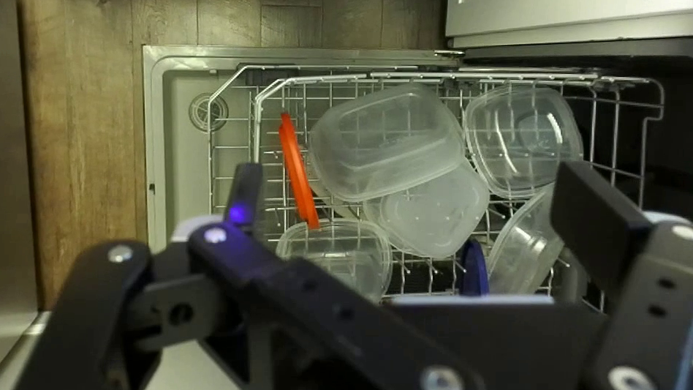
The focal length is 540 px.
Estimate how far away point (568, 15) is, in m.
0.790
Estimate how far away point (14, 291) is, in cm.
114.6
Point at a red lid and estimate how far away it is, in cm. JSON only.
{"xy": [297, 170], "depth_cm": 64.5}
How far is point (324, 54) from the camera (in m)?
1.160
